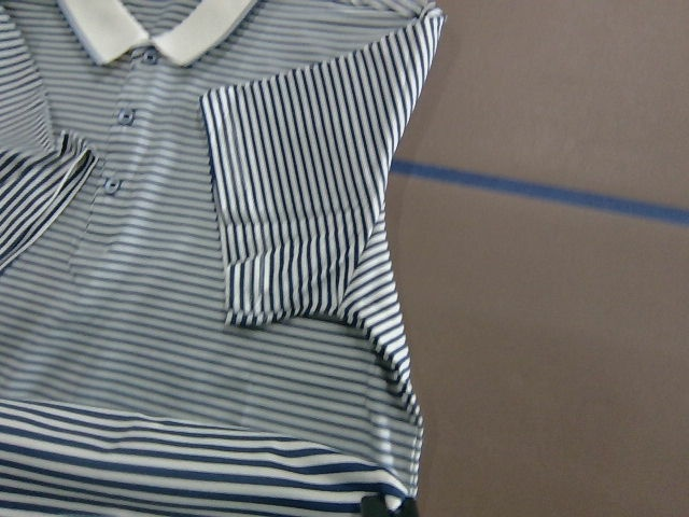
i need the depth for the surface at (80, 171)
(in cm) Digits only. 34.8
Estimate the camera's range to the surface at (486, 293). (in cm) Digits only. 29.9
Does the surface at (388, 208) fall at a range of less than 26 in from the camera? Yes
